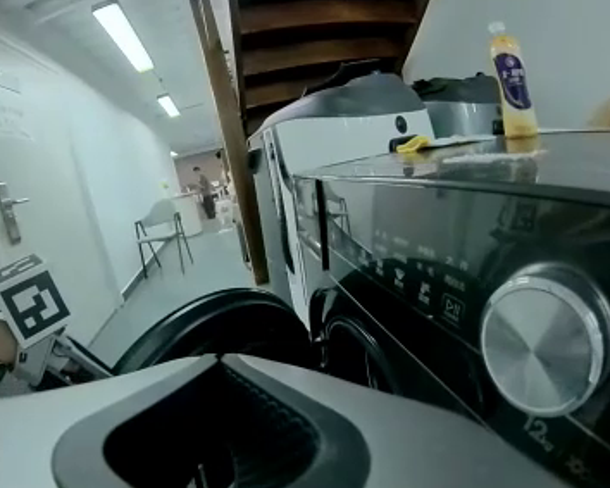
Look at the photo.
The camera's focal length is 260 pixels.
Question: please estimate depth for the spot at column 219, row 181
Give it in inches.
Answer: Roughly 148.7 inches from the viewpoint.

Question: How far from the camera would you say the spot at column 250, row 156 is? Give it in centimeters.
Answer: It's roughly 100.3 centimeters from the lens.

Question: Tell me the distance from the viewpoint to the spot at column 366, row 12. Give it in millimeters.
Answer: Maybe 1202 millimeters.

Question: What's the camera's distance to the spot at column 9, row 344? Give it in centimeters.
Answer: Looks like 13.1 centimeters.

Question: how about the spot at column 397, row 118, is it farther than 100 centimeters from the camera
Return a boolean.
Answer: False

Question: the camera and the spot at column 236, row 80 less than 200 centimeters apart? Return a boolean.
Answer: True

